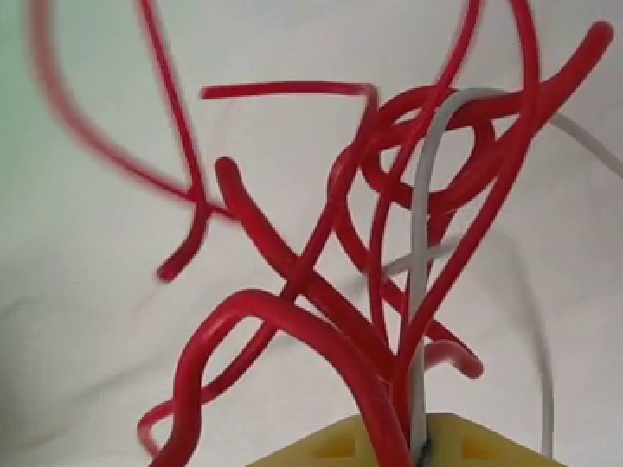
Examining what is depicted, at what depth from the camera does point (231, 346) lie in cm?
23.3

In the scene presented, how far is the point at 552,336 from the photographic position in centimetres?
17.2

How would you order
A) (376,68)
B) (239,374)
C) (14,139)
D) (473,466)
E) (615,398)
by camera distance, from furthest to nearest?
(14,139) > (239,374) > (376,68) > (615,398) > (473,466)

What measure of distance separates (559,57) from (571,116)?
1.6 cm

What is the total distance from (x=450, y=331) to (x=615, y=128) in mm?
70

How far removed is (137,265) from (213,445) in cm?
7.0

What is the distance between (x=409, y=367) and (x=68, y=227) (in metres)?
0.220

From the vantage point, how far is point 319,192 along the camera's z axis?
21.1 centimetres

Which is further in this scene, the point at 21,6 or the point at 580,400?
the point at 21,6

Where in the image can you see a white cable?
(424, 246)

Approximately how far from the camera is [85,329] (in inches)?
10.82

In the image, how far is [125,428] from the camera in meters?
0.265

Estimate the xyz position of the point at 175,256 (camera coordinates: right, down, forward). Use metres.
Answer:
(-0.047, 0.008, 0.246)

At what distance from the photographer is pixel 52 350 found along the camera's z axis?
0.938 ft

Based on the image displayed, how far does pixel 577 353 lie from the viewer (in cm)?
16.8

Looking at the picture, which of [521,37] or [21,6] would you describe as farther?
[21,6]

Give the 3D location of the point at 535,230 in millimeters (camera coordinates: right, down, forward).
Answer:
(59, -1, 173)

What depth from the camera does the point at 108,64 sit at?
0.857ft
